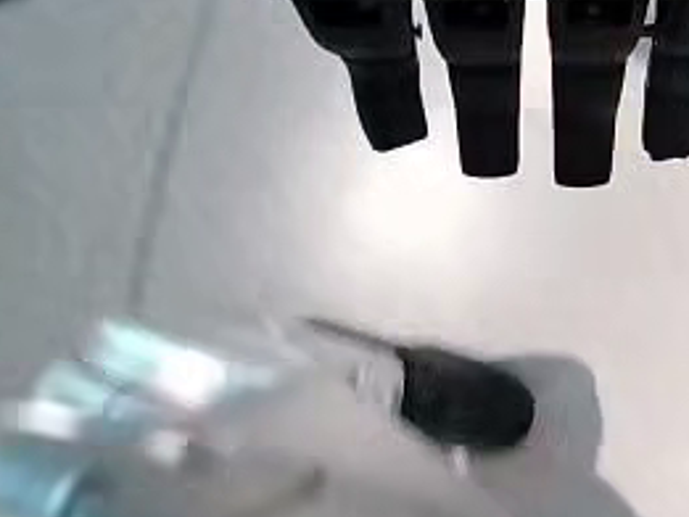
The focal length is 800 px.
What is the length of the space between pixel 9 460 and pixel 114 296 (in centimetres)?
39.5

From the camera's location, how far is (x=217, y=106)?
63.9cm

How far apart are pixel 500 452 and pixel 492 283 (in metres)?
0.122

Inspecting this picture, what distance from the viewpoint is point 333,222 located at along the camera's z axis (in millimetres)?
609

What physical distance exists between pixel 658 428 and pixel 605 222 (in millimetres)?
158

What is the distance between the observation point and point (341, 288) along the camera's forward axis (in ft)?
1.967

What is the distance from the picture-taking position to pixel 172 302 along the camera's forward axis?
24.35 inches

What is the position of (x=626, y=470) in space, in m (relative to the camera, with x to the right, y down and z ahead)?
(0.198, 0.153, 0.544)

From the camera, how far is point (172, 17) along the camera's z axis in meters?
0.662

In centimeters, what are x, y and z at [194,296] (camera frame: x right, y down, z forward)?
(-10.1, 2.6, 61.7)

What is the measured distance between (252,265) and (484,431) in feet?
0.677

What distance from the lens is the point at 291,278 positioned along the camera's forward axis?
1.996ft

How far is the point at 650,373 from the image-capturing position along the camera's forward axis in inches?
21.72

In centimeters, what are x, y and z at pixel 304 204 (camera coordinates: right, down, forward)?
(-2.6, -4.1, 61.5)

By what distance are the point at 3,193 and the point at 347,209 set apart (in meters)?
0.240

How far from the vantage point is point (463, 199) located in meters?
0.595

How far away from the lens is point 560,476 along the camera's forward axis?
0.550 meters
